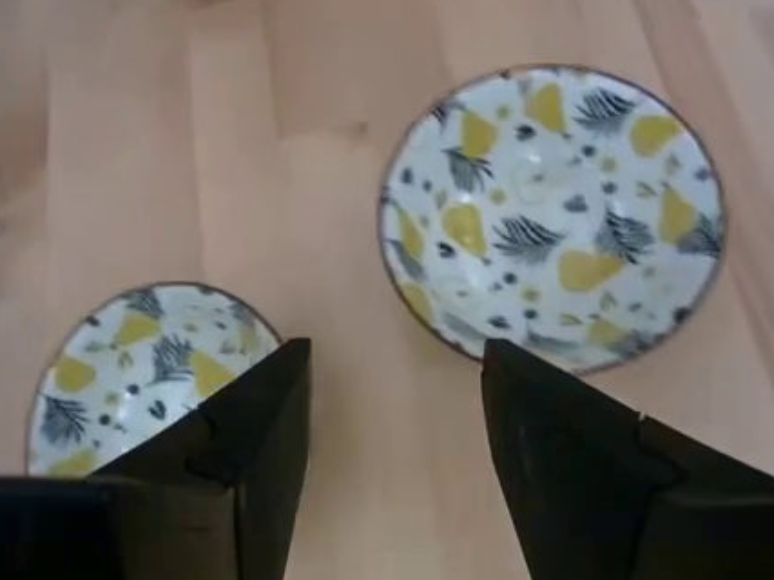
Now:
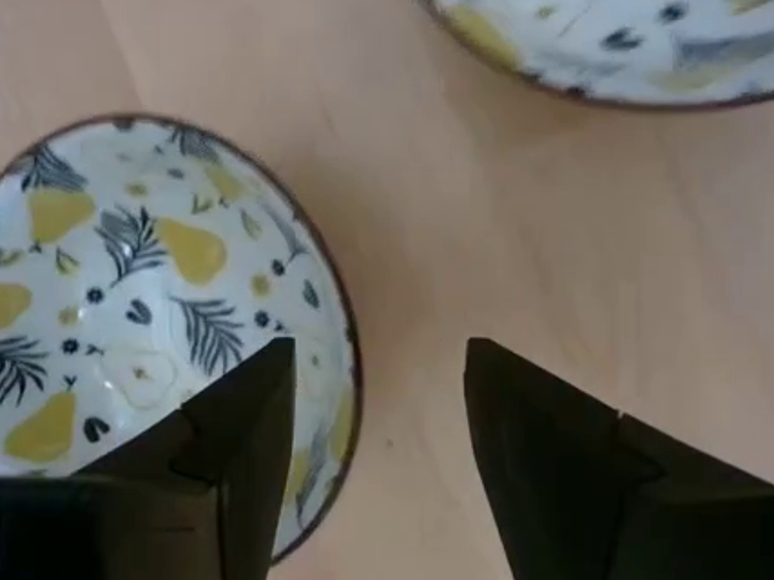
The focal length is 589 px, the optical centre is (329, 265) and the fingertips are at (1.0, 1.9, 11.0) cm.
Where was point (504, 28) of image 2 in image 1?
[432, 299]
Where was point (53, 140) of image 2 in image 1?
[158, 287]
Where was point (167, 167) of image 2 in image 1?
[217, 320]
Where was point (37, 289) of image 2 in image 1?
[101, 373]
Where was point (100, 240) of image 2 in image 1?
[153, 353]
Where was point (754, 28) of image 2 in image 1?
[566, 336]
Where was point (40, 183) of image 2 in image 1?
[138, 309]
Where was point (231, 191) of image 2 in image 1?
[250, 346]
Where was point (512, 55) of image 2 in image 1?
[428, 316]
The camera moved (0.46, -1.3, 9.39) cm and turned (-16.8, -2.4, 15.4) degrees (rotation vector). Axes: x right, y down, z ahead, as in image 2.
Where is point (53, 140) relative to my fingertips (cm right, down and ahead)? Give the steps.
In image 1: (158, 287)
Lens distortion: small
Corrected for the turn = (158, 287) rotated by (16.8, 2.4, -15.4) degrees = (170, 157)
Shift in x = 170 − 53 = 117 px
Pixels from centre = 170 − 329 = -159 px
Depth = (focal length × move right − pixels from centre × move ahead) ÷ shift = (589 × 0.46 − (-159) × 9.39) ÷ 117 = (270.94 − (-1493.01)) ÷ 117 = 1763.95 ÷ 117 = 15.1 cm
Right of the camera = (x − centre x) × depth ÷ focal length = (53 − 329) × 15.1 ÷ 589 = -7.1 cm
Down from the camera = (y − centre y) × depth ÷ focal length = (140 − 265) × 15.1 ÷ 589 = -3.2 cm
From the fingertips = (right, down, depth) − fingertips = (-7.1, -3.2, 15.1) − (1.0, 1.9, 11.0) = (-8.1, -5.1, 4.1) cm
Between the fingers? no
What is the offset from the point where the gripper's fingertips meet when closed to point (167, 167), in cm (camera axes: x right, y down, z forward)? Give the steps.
In image 1: (217, 320)
Lens distortion: small
Corrected for the turn = (217, 320) rotated by (16.8, 2.4, -15.4) degrees = (237, 173)
Shift in x = 237 − 167 = 70 px
Pixels from centre = 237 − 329 = -92 px
Depth = (focal length × move right − pixels from centre × move ahead) ÷ shift = (589 × 0.46 − (-92) × 9.39) ÷ 70 = (270.94 − (-863.88)) ÷ 70 = 1134.82 ÷ 70 = 16.2 cm
Right of the camera = (x − centre x) × depth ÷ focal length = (167 − 329) × 16.2 ÷ 589 = -4.5 cm
Down from the camera = (y − centre y) × depth ÷ focal length = (167 − 265) × 16.2 ÷ 589 = -2.7 cm
From the fingertips = (right, down, depth) − fingertips = (-4.5, -2.7, 16.2) − (1.0, 1.9, 11.0) = (-5.5, -4.6, 5.2) cm
Between the fingers? no
